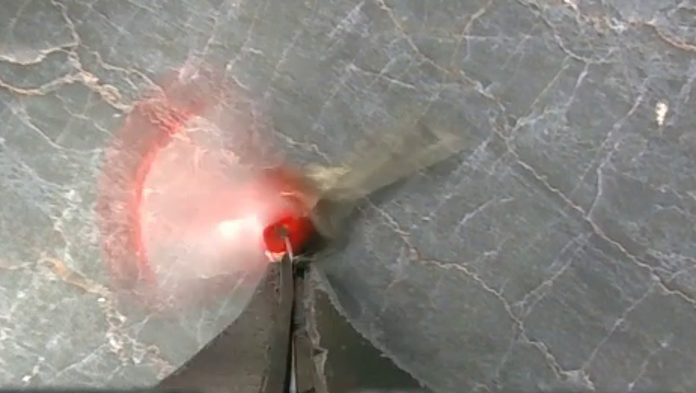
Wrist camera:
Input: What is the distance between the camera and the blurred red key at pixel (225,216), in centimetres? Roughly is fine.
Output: 16 cm.
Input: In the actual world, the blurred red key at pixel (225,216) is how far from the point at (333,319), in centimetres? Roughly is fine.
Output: 7 cm.
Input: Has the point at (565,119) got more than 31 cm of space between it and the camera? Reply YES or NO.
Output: NO.
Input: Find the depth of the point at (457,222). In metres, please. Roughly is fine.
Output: 0.16 m.
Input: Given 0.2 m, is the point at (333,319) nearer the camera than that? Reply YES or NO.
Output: YES.
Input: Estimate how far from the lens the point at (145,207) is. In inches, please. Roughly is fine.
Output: 6 in.
